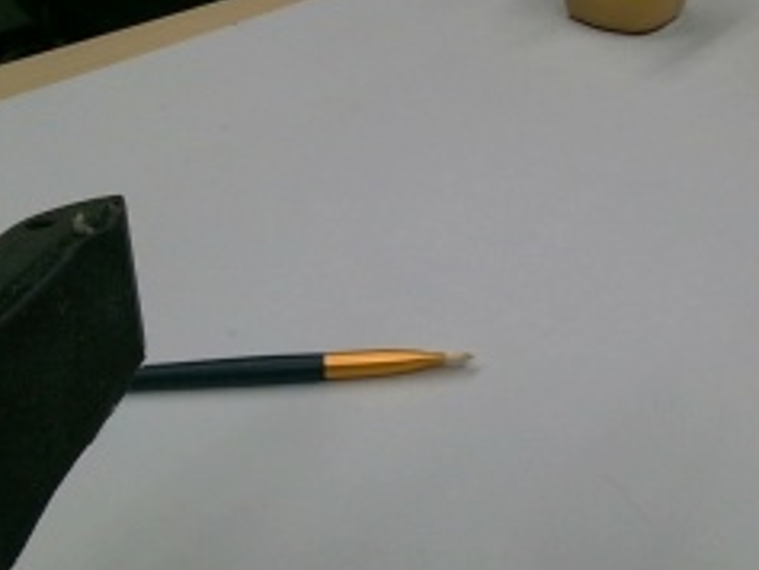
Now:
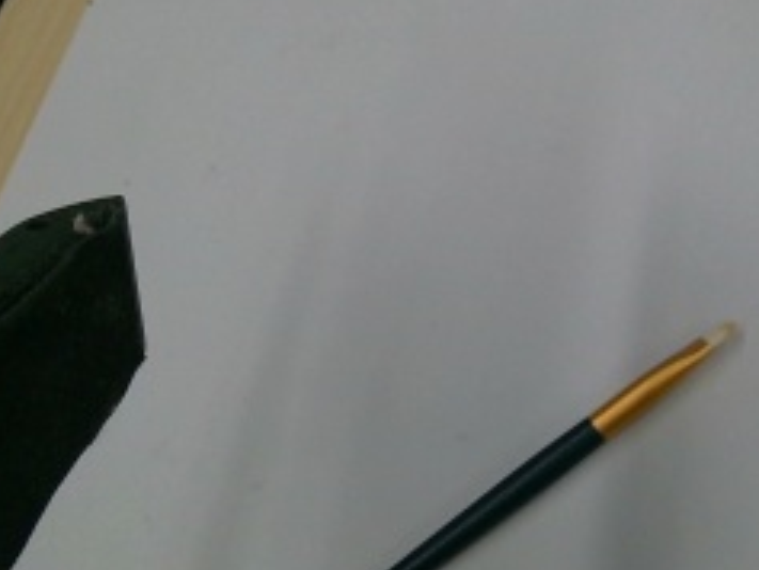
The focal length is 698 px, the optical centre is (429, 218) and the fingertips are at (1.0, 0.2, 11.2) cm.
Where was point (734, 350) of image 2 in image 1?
[467, 374]
